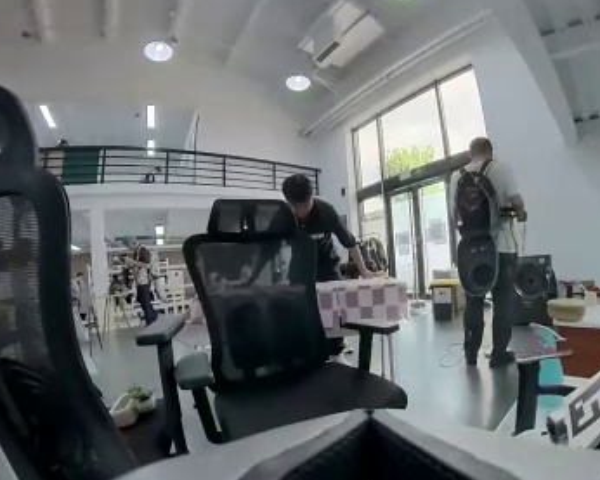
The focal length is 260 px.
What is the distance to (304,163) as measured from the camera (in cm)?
722.1

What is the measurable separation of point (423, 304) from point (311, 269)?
364.6 cm

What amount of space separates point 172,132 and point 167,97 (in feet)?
2.664

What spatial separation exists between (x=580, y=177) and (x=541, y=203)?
660 millimetres

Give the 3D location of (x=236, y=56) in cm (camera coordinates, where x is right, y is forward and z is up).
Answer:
(-163.4, 586.6, 433.5)

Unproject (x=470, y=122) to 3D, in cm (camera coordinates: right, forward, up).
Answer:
(290.2, 395.1, 224.8)

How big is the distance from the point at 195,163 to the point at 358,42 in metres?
4.285

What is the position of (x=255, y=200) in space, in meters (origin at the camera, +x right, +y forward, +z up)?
(-0.184, 1.123, 0.166)

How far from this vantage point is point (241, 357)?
0.901m

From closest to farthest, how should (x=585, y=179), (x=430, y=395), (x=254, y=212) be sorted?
(x=254, y=212), (x=430, y=395), (x=585, y=179)

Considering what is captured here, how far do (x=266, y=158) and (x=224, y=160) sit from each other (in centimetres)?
105.7

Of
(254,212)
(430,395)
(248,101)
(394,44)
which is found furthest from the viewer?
(248,101)

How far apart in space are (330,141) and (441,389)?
21.397 feet

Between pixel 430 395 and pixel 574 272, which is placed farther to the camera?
pixel 574 272

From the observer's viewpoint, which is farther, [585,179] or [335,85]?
[335,85]

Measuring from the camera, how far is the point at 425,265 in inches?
188.36

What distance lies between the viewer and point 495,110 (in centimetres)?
333.9

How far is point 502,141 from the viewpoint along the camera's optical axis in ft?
10.691

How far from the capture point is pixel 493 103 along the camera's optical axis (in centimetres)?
335.1

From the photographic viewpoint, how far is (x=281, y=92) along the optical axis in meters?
7.097

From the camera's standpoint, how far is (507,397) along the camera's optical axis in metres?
1.143

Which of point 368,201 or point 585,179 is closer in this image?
point 585,179

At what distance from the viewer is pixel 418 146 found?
493.5 cm
